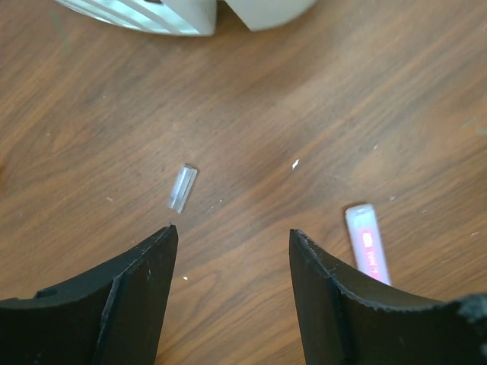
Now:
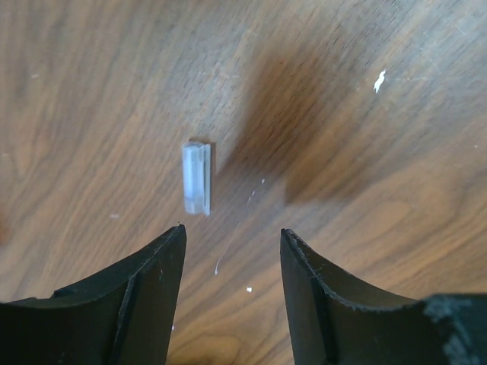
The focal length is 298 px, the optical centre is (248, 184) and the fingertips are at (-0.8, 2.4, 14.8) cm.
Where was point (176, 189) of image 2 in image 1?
[164, 191]
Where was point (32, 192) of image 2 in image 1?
[52, 165]
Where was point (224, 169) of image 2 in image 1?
[200, 187]
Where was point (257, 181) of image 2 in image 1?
[217, 200]
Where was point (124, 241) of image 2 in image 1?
[107, 219]
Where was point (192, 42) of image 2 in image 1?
[208, 113]
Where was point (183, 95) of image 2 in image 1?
[192, 138]
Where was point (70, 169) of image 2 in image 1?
[93, 158]
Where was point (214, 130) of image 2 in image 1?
[202, 162]
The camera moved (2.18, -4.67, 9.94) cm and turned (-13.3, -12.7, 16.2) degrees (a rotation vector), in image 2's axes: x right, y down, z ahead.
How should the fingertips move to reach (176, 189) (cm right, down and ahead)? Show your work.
In image 1: (164, 191)
Lens distortion: small
Corrected for the turn = (164, 191) rotated by (13.3, 12.7, -16.2) degrees = (226, 136)
Parallax in y = 136 - 189 = -53 px
Pixels from centre = 136 - 184 = -48 px
Depth = (focal length * move down - pixels from centre * move ahead) / parallax = (298 * (-4.67) - (-48) * 9.94) / (-53) = (-1391.66 - (-477.12)) / (-53) = -914.54 / (-53) = 17.3 cm
Right of the camera = (x - centre x) * depth / focal length = (176 - 248) * 17.3 / 298 = -4.2 cm
Down from the camera = (y - centre y) * depth / focal length = (189 - 184) * 17.3 / 298 = 0.3 cm
Offset = (right, down, depth) - fingertips = (-4.2, 0.3, 17.3) - (-0.8, 2.4, 14.8) = (-3.4, -2.1, 2.5) cm
Between the fingers? no
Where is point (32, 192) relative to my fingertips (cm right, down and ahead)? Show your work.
In image 1: (52, 165)
Lens distortion: small
Corrected for the turn = (52, 165) rotated by (13.3, 12.7, -16.2) degrees = (125, 143)
Parallax in x = 125 - 32 = 93 px
Pixels from centre = 125 - 248 = -123 px
Depth = (focal length * move right - pixels from centre * move ahead) / parallax = (298 * 2.18 - (-123) * 9.94) / 93 = (649.64 - (-1222.62)) / 93 = 1872.26 / 93 = 20.1 cm
Right of the camera ~ -14.8 cm
Down from the camera ~ 0.5 cm
Offset = (right, down, depth) - fingertips = (-14.8, 0.5, 20.1) - (-0.8, 2.4, 14.8) = (-14.0, -1.9, 5.3) cm
Between the fingers? no
